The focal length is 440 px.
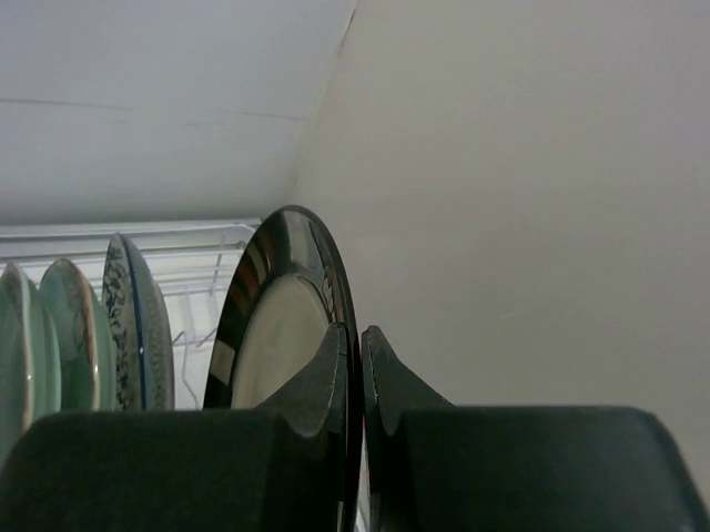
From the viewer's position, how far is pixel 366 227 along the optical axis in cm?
43.3

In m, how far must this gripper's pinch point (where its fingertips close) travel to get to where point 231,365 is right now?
0.097

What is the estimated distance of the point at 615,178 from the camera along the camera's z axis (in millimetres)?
218

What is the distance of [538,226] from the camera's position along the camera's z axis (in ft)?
0.853

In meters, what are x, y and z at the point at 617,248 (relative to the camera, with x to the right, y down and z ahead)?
(0.130, -0.012, 0.221)

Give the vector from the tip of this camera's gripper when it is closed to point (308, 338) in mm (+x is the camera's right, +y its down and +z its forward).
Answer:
(-18, 5, 23)

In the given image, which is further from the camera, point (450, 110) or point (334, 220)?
point (334, 220)

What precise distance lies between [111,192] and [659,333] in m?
0.540

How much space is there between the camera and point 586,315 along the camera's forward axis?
0.783 ft

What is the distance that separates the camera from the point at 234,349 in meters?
0.214

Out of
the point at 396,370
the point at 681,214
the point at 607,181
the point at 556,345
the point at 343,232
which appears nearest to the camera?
the point at 396,370

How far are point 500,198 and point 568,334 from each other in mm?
94

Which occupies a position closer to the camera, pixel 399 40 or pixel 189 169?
pixel 399 40

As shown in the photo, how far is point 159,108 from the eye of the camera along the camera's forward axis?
1.415ft

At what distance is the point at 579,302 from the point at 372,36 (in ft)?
0.967

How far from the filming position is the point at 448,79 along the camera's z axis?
0.314m

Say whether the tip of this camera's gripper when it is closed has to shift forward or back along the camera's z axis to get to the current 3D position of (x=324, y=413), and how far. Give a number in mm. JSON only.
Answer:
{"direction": "back", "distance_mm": 72}

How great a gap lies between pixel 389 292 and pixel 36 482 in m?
0.379

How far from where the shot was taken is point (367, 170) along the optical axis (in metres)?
0.420

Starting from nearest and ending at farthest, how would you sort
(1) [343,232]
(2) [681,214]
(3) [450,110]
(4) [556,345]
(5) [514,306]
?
1. (2) [681,214]
2. (4) [556,345]
3. (5) [514,306]
4. (3) [450,110]
5. (1) [343,232]

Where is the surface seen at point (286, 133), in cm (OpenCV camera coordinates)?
(-9.0, -16.3, 51.3)

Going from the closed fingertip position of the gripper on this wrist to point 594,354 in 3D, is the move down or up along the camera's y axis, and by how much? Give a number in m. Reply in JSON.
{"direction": "down", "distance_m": 0.024}

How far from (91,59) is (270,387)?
0.346 m

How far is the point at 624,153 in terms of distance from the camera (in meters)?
0.213

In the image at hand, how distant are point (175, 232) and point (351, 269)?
0.240 m

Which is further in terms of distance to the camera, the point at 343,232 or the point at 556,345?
the point at 343,232

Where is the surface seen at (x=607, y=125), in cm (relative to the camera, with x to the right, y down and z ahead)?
(12.4, -7.4, 21.9)
